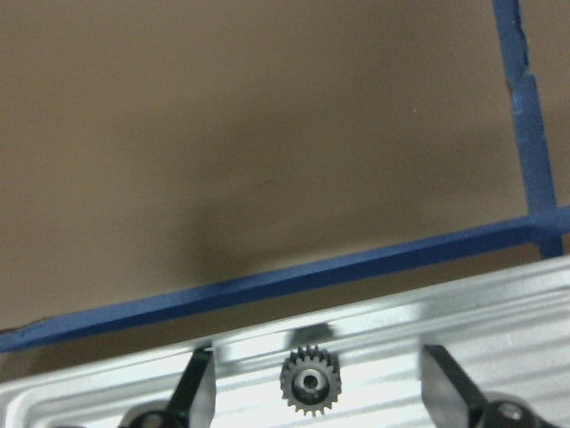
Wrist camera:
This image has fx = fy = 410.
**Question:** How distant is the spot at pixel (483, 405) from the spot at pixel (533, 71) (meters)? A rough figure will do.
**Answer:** 0.11 m

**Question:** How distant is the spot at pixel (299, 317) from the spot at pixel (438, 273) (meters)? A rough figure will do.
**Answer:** 0.05 m

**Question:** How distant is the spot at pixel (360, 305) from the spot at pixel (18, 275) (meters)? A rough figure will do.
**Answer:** 0.13 m

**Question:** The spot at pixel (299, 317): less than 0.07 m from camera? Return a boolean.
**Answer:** false

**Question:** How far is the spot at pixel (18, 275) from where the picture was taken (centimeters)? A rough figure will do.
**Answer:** 16 cm

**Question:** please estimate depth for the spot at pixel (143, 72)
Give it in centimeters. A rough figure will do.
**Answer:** 15 cm

